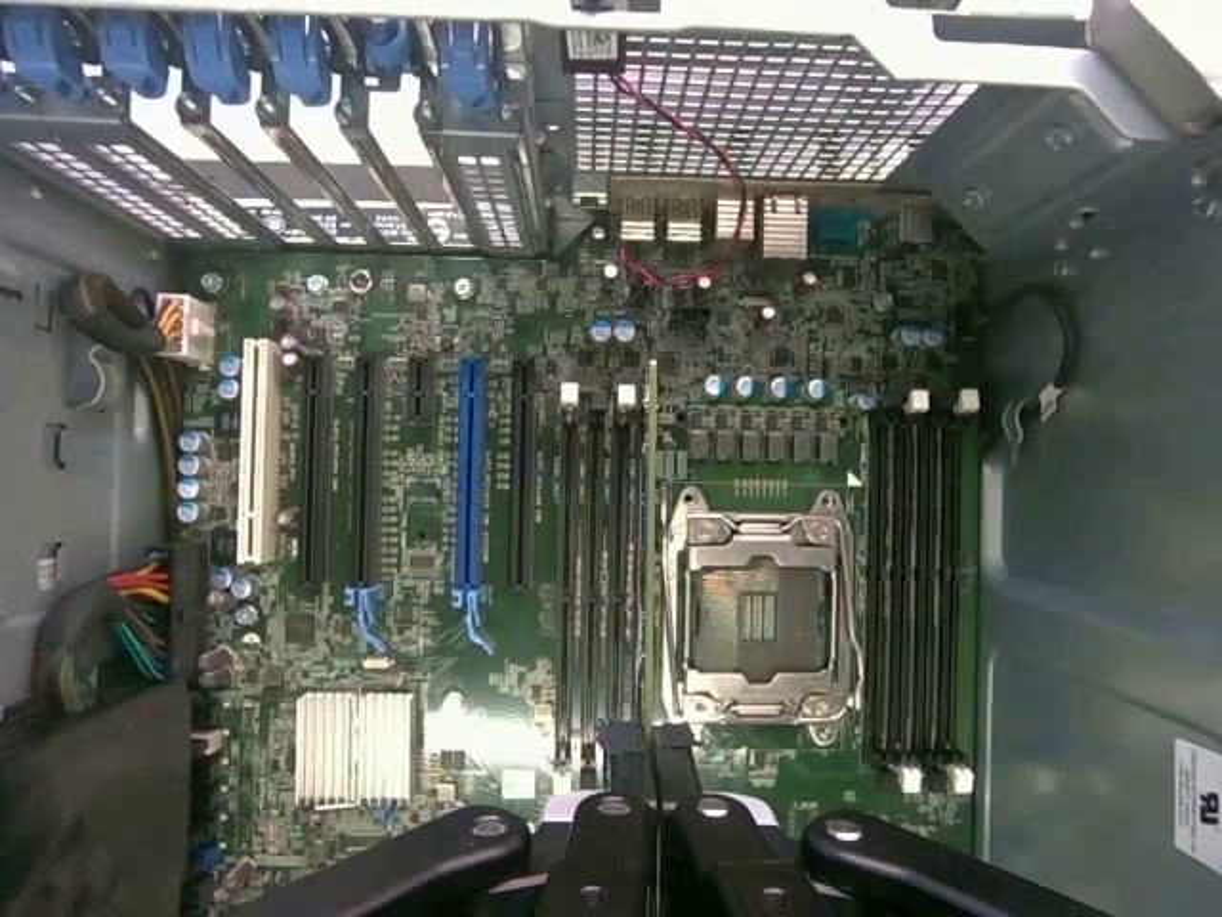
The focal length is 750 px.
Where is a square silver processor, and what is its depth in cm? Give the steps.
Pixel: (760, 621)
Endpoints: (761, 721), (765, 515)
Size in pixels = sqrt((765 - 761)**2 + (721 - 515)**2) = 206 px
Real size ~ 8.2 cm
Depth = focal length * real size / size in pixels = 750 * 8.2 / 206 = 29.9 cm
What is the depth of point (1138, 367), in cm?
22.2
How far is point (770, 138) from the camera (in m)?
0.239
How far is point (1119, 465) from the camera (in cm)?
23.1
